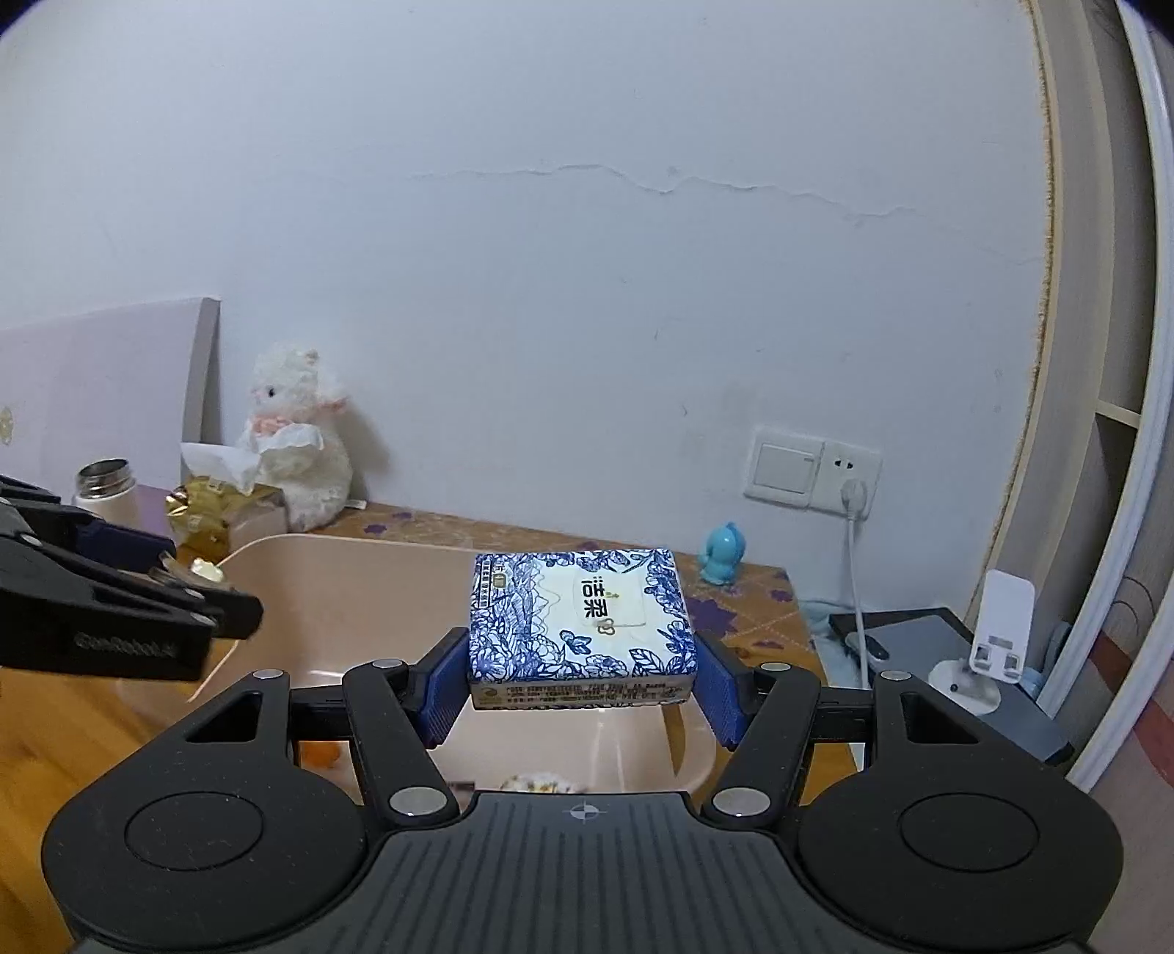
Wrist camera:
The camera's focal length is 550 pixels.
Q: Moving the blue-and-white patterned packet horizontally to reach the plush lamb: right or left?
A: left
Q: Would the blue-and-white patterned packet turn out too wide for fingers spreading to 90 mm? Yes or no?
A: no
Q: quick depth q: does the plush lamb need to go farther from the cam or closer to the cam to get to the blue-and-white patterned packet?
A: closer
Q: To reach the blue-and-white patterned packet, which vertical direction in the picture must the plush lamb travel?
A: down
